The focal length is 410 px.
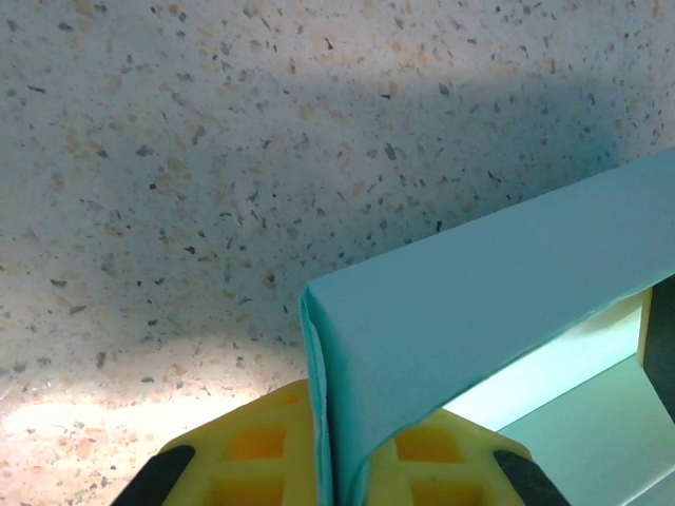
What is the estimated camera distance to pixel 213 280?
111mm

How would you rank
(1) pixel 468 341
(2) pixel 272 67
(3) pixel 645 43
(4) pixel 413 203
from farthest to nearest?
1. (3) pixel 645 43
2. (4) pixel 413 203
3. (2) pixel 272 67
4. (1) pixel 468 341

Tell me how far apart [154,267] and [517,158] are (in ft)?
0.392

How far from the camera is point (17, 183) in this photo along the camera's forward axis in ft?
0.299

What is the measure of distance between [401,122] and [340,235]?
38 millimetres

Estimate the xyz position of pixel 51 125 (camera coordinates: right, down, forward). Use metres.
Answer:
(-0.065, -0.029, 0.092)

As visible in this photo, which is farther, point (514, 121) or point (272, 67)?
point (514, 121)

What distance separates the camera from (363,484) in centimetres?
5.5

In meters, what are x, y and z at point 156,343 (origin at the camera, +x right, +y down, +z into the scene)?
(-0.048, 0.024, 0.108)

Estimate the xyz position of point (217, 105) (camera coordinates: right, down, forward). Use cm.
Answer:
(-3.0, -3.7, 10.3)

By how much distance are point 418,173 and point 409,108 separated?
20 millimetres

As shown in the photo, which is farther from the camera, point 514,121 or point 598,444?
point 598,444

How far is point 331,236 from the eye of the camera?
12.1 centimetres

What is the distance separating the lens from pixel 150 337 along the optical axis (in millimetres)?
107

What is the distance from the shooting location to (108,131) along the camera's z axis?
0.096 metres

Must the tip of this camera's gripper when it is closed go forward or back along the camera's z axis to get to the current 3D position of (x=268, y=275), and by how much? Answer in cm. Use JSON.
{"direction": "forward", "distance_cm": 2.3}

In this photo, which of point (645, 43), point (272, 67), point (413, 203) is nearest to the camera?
point (272, 67)

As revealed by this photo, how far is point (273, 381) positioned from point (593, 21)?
16.2 centimetres

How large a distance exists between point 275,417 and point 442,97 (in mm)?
103

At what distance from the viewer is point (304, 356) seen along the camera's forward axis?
0.407 ft

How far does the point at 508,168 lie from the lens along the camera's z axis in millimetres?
139

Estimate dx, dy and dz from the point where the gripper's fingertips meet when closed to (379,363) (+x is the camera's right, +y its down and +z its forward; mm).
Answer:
(7, -13, -15)

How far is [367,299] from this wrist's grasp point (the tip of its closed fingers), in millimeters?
24

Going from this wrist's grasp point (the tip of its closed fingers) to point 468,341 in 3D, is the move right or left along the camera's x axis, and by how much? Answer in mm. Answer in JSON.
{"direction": "right", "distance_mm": 25}

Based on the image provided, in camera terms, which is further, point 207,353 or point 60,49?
point 207,353

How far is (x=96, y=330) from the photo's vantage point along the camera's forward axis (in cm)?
10.2

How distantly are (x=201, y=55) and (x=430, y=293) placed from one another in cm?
8.0
